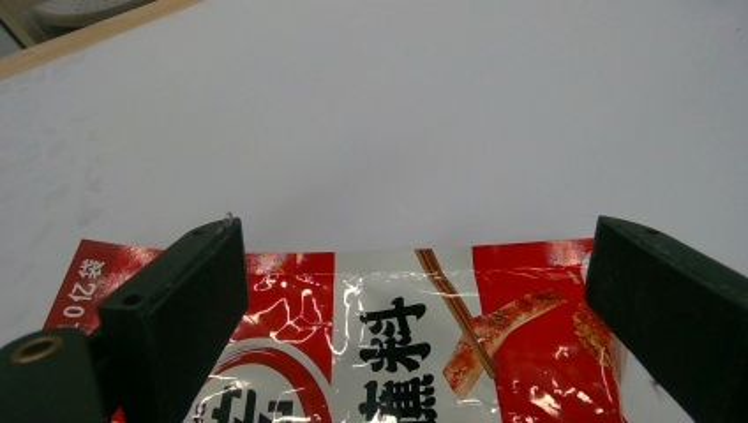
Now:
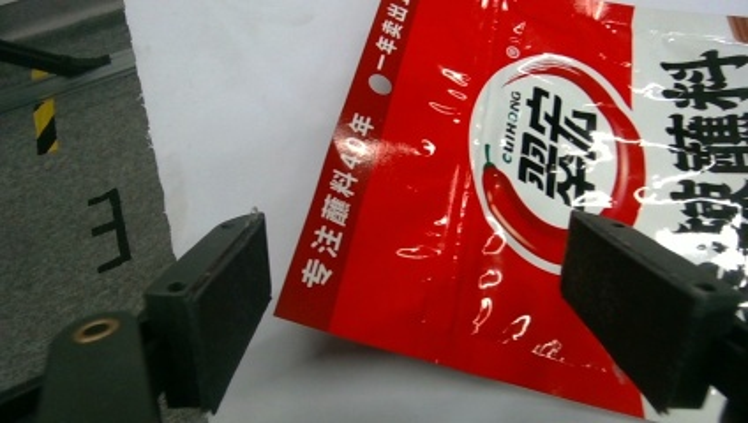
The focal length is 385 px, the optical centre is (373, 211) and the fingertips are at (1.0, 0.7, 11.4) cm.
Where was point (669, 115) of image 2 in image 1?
[365, 384]
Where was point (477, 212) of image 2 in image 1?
out of view
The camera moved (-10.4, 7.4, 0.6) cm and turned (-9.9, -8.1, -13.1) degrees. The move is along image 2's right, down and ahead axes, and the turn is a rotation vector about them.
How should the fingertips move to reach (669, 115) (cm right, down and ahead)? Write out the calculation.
In image 1: (365, 384)
Lens distortion: small
Without the rotation = (365, 384) rotated by (9.9, 8.1, 13.1) degrees = (389, 310)
Disparity in x = 389 − 669 = -280 px
Pixels from centre = 389 − 373 = 16 px
Depth = (focal length × move right − pixels from centre × move ahead) / disparity = (385 × (-10.4) − 16 × 0.6) / (-280) = (-4004 − 9.6) / (-280) = -4013.6 / (-280) = 14.3 cm
Right of the camera = (x − centre x) × depth / focal length = (669 − 373) × 14.3 / 385 = 11.0 cm
Down from the camera = (y − centre y) × depth / focal length = (115 − 211) × 14.3 / 385 = -3.6 cm
From the fingertips = (right, down, depth) − fingertips = (11.0, -3.6, 14.3) − (1.0, 0.7, 11.4) = (10.0, -4.3, 2.9) cm
Between the fingers? no
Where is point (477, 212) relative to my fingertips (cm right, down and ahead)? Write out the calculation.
In image 1: out of view, so can't triangulate
Estimated depth ≈ 12.4 cm
Right of the camera = (x − centre x) × depth / focal length = (477 − 373) × 12.4 / 385 = 3.3 cm
Down from the camera = (y − centre y) × depth / focal length = (212 − 211) × 12.4 / 385 = 0.0 cm
From the fingertips = (right, down, depth) − fingertips = (3.3, 0.0, 12.4) − (1.0, 0.7, 11.4) = (2.3, -0.7, 1.0) cm
Between the fingers? maybe
